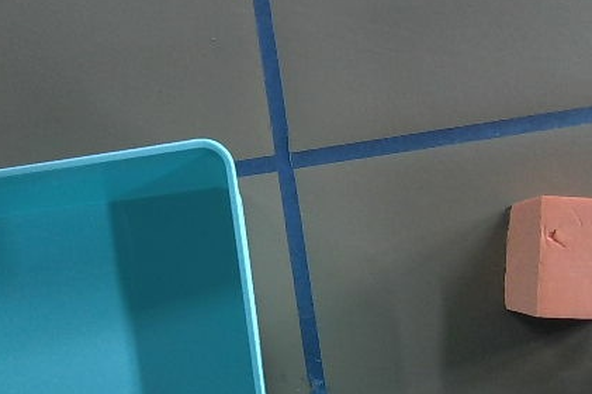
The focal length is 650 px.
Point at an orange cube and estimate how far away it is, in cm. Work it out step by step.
Position in the image: (587, 258)
Endpoints: (584, 318), (589, 197)
Apparent size = sqrt((589 - 584)**2 + (318 - 197)**2) = 121 px
True size ~ 6.0 cm
Depth = focal length * true size / apparent size = 650 * 6.0 / 121 = 32.2 cm
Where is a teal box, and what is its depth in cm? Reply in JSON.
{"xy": [40, 379], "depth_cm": 39.7}
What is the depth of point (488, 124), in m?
0.384
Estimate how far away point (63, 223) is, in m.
0.395
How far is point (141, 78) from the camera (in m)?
0.394
